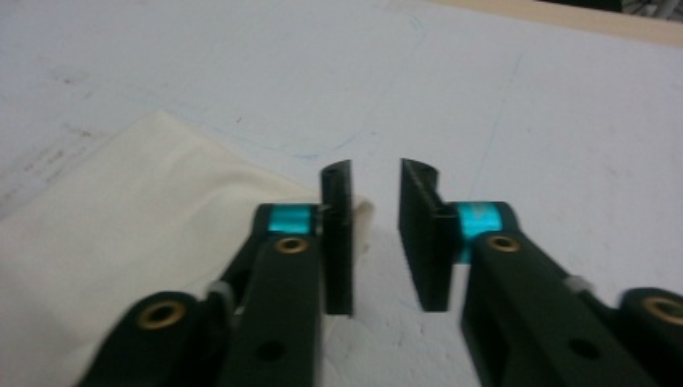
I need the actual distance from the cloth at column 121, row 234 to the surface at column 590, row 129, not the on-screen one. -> 266 mm
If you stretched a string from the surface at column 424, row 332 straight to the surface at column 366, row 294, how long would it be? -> 28 mm
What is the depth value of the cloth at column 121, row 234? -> 175 mm
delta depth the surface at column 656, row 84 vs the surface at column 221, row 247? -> 56 mm
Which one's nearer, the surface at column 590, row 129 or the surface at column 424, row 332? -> the surface at column 424, row 332
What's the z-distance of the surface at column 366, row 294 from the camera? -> 153 mm
